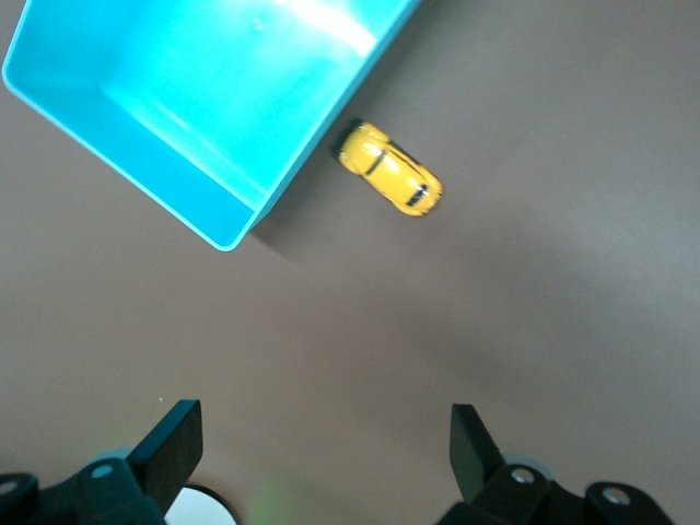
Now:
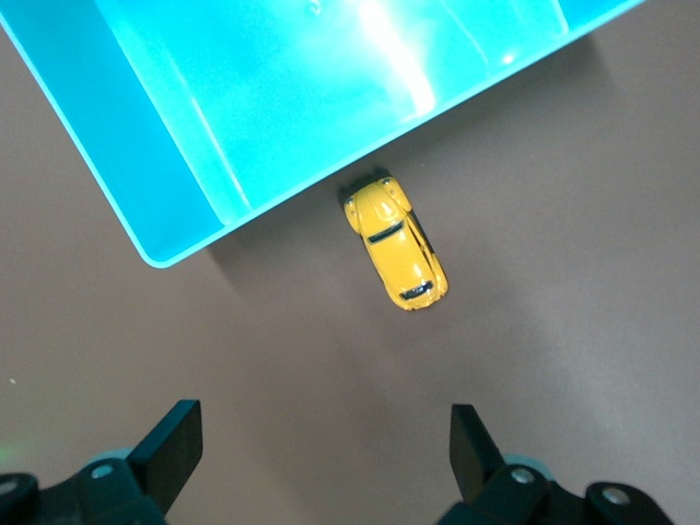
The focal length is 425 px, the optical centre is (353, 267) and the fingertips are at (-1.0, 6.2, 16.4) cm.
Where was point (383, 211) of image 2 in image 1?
[368, 149]
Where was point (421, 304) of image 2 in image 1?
[427, 206]
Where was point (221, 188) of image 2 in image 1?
[245, 190]
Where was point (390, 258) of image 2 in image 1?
[387, 180]
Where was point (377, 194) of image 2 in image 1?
[358, 138]
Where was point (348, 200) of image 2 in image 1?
[340, 153]
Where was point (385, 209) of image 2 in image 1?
[369, 146]
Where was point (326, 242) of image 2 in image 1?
[338, 193]
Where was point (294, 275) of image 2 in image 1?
[324, 228]
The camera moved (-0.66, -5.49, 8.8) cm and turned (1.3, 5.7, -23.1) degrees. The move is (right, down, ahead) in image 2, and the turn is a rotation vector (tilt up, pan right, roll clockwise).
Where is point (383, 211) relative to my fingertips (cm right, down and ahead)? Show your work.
Match in image 1: (368, 149)
Lens distortion: small
Without the rotation = (368, 149) rotated by (-1.3, -5.7, 23.1) degrees = (370, 166)
Parallax in y = 166 - 211 = -45 px
Pixels from centre = 166 - 267 = -101 px
Depth = (focal length · move down - pixels from centre · move ahead) / parallax = (425 · (-5.49) - (-101) · 8.8) / (-45) = (-2333.25 - (-888.8)) / (-45) = -1444.45 / (-45) = 32.1 cm
Right of the camera = (x - centre x) · depth / focal length = (383 - 353) · 32.1 / 425 = 2.3 cm
Down from the camera = (y - centre y) · depth / focal length = (211 - 267) · 32.1 / 425 = -4.2 cm
Offset = (right, down, depth) - fingertips = (2.3, -4.2, 32.1) - (-1.0, 6.2, 16.4) = (3.3, -10.4, 15.7) cm
If I closed now, would that point be between the fingertips? no
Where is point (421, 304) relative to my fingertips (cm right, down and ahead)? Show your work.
Match in image 1: (427, 206)
Lens distortion: small
Without the rotation = (427, 206) rotated by (-1.3, -5.7, 23.1) degrees = (401, 241)
Parallax in y = 241 - 304 = -63 px
Pixels from centre = 241 - 267 = -26 px
Depth = (focal length · move down - pixels from centre · move ahead) / parallax = (425 · (-5.49) - (-26) · 8.8) / (-63) = (-2333.25 - (-228.8)) / (-63) = -2104.45 / (-63) = 33.4 cm
Right of the camera = (x - centre x) · depth / focal length = (421 - 353) · 33.4 / 425 = 5.3 cm
Down from the camera = (y - centre y) · depth / focal length = (304 - 267) · 33.4 / 425 = 2.9 cm
Offset = (right, down, depth) - fingertips = (5.3, 2.9, 33.4) - (-1.0, 6.2, 16.4) = (6.3, -3.3, 17.0) cm
If I closed now, would that point be between the fingertips? no
